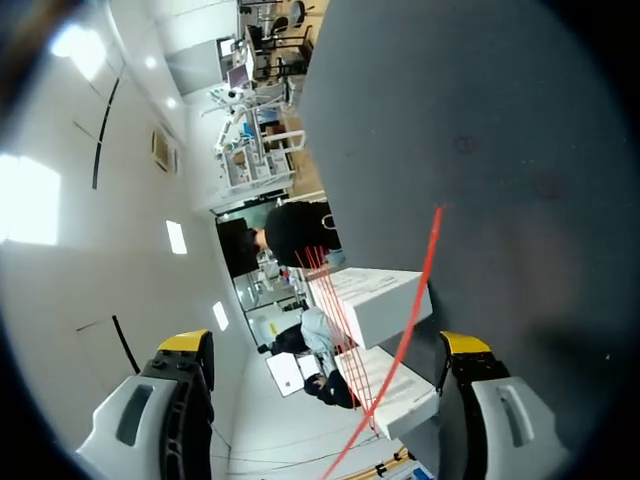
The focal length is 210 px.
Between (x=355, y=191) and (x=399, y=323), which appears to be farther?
(x=355, y=191)

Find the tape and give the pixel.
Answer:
[405, 335]

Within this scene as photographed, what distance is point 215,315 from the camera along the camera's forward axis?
13.121ft

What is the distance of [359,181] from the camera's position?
34.8cm

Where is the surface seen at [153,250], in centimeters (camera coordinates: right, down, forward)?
(-245.3, 8.4, 226.8)

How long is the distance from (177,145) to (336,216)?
5053mm

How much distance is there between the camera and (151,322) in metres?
1.756

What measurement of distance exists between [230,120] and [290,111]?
5.764 ft

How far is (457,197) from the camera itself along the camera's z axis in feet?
0.562

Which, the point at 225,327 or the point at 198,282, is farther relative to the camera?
the point at 225,327

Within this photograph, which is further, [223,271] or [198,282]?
[223,271]

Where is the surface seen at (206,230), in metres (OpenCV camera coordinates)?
(-3.192, -0.378, 5.011)

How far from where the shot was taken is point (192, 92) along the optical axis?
12.401 ft

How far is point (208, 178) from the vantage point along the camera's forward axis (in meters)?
4.233

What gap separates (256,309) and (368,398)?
5.762m

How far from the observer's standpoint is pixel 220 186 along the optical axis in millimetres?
4282

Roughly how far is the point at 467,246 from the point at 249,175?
4.767m

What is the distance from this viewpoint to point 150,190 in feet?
7.777
